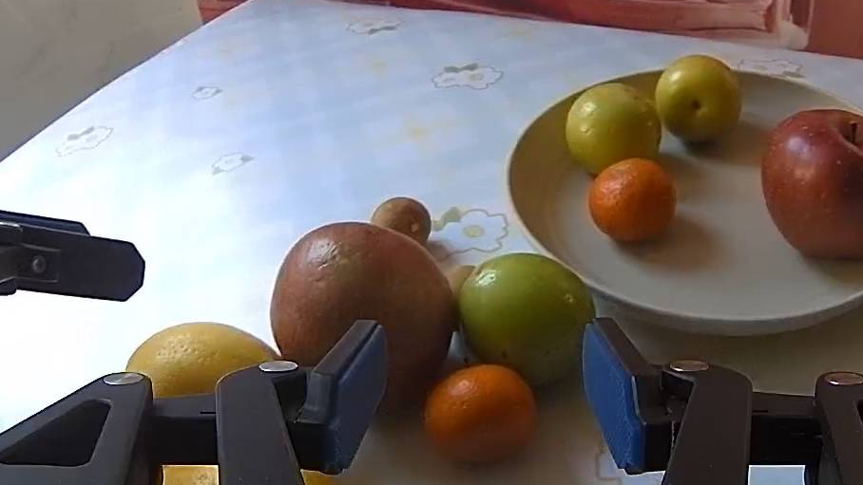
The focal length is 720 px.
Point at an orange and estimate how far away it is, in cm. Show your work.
Pixel: (482, 410)
Opposite edges: (424, 414), (535, 414)
Size in the image = 535 - 424 = 111 px
Physical size ≈ 3.5 cm
Distance = focal length × physical size / size in the image = 720 × 3.5 / 111 = 22.7 cm
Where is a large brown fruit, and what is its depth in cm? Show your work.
Pixel: (345, 273)
Opposite edges: (281, 262), (447, 350)
Size in the image = √((447 - 281)² + (350 - 262)²) = 188 px
Physical size ≈ 6.3 cm
Distance = focal length × physical size / size in the image = 720 × 6.3 / 188 = 24.1 cm
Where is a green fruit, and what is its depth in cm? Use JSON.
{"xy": [525, 307], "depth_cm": 23.1}
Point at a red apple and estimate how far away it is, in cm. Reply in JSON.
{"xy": [836, 175], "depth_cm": 24.7}
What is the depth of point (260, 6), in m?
0.66
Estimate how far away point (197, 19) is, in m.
1.05
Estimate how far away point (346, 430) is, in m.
0.10
